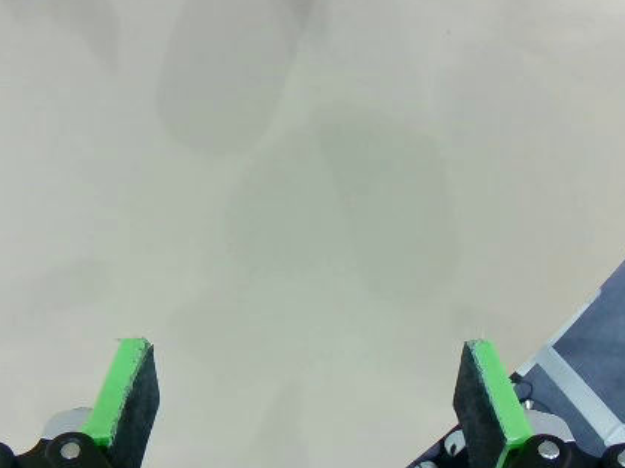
Hey, which is nearer the camera, point [105, 36] or point [245, 187]?
a) point [105, 36]
b) point [245, 187]
a
0.2 meters — is point [223, 383] closer than that to the camera?
a) Yes
b) No
b
Check if point [527, 325] is closer to camera than point [254, 269].
a) No
b) Yes
a
Determine whether point [79, 355] is positioned at a distance of less than 0.1 meters from the camera.
a) No
b) Yes
a
In this photo, does point [460, 167] lie less than 0.2 meters from the point the shot was taken from?
a) No
b) Yes
a
What is the distance between point [527, 325] and point [245, 187], measured point to point?
a) 0.193 meters
b) 0.111 meters
a
Let me check the distance from point [79, 355] to point [254, 269].
a) 0.193 meters
b) 0.109 meters
c) 0.062 meters
d) 0.035 meters
b
